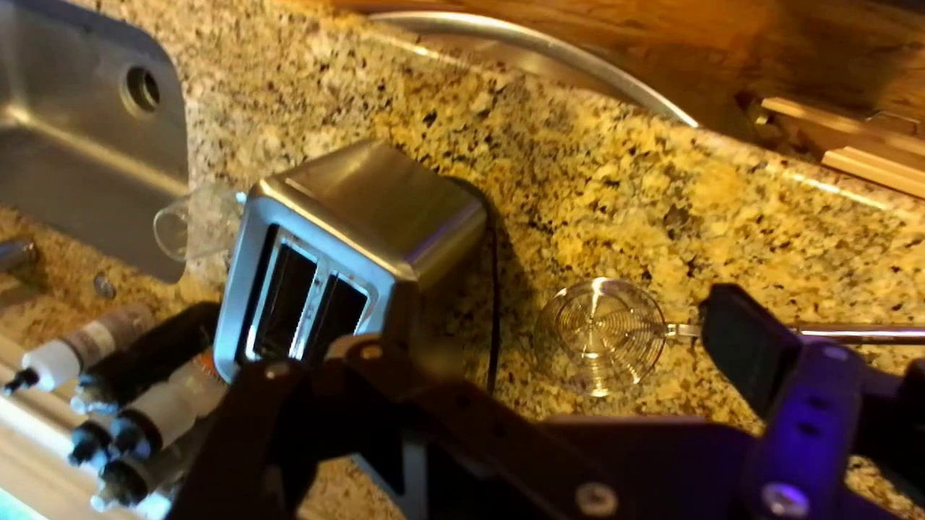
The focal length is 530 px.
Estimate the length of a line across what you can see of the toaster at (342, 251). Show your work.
Physical size ≈ 26.5 cm
Opposite edges: (229, 275), (487, 221)
Apparent size = √((487 − 229)² + (275 − 221)²) = 264 px
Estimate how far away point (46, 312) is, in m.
0.945
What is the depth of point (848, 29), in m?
1.155
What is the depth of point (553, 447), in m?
0.078
